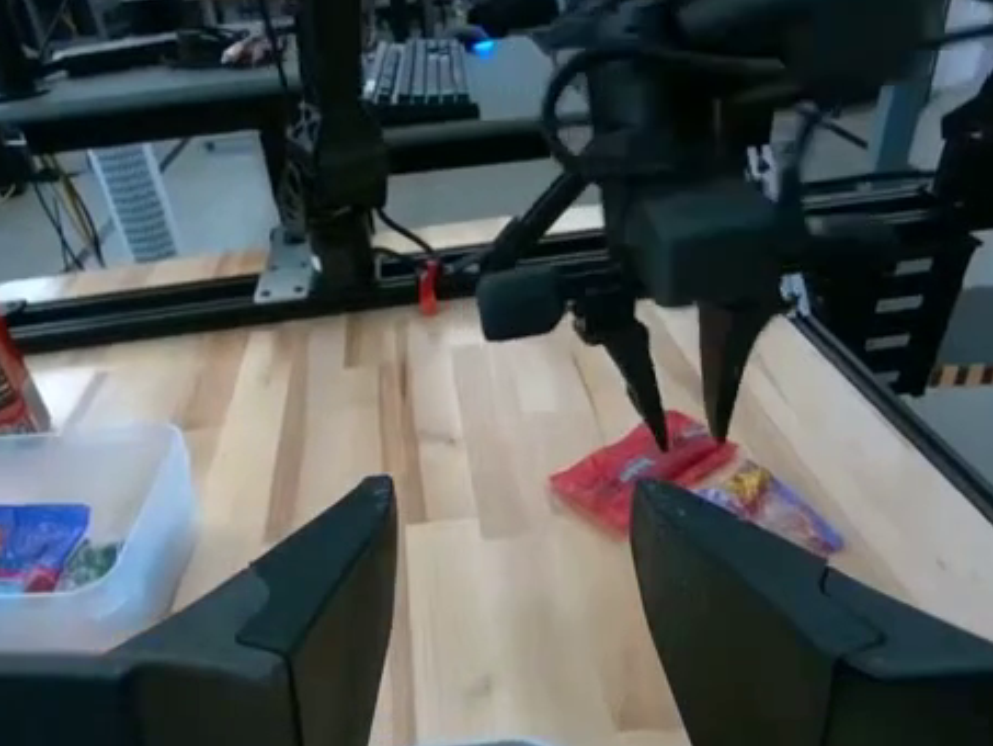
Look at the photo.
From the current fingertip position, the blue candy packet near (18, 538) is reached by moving 10.2 in left, 6.6 in down and 10.0 in forward.
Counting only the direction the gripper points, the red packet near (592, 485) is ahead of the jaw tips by 11.4 in.
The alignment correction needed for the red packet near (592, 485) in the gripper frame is 3.0 in right and 6.0 in down.
